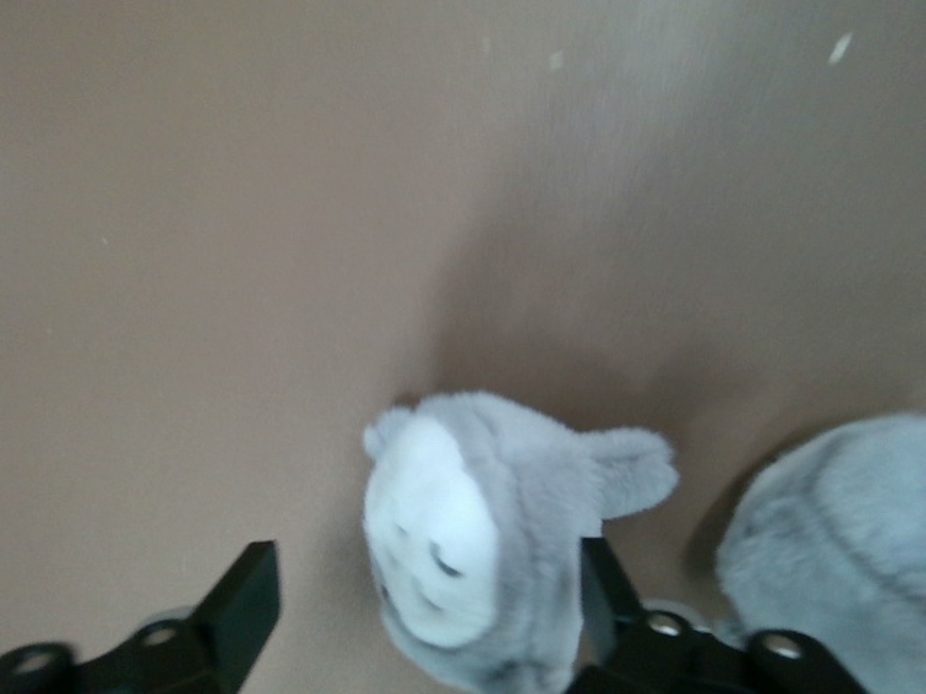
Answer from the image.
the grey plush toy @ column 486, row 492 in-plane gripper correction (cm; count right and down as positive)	1.6, -2.3
